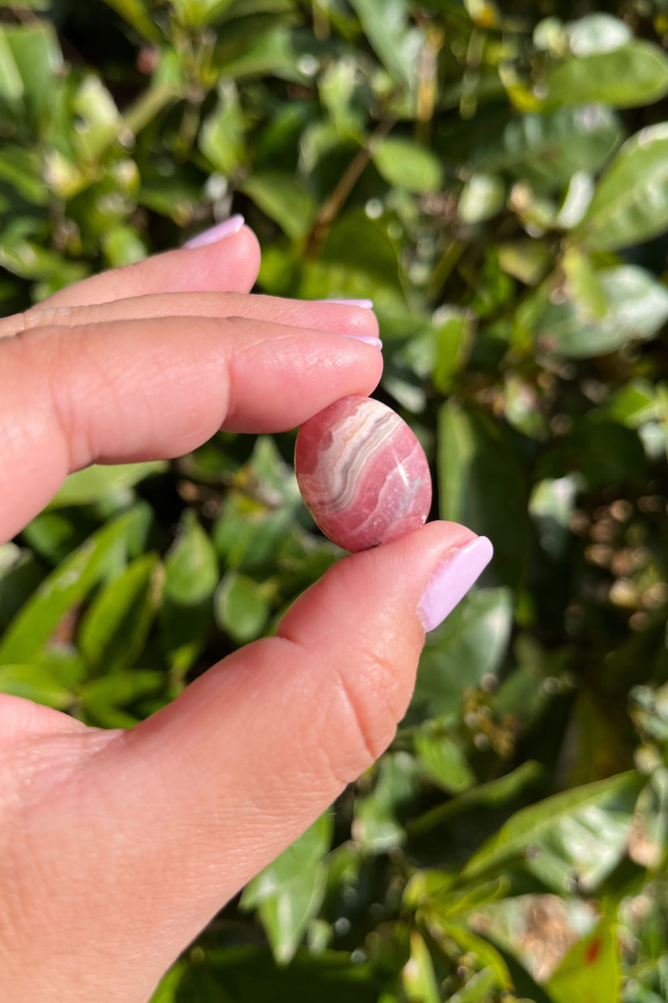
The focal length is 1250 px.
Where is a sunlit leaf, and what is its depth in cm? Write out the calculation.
Location: (567, 834)
Endpoints: (465, 874), (633, 808)
Span in pixels = √((633 − 465)² + (874 − 808)²) = 180 px
Actual span ≈ 5.0 cm
Depth = focal length × actual span / span in pixels = 1250 × 5.0 / 180 = 34.7 cm
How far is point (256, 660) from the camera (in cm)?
25.5
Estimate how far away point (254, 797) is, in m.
0.25
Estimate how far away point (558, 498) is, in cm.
39.1
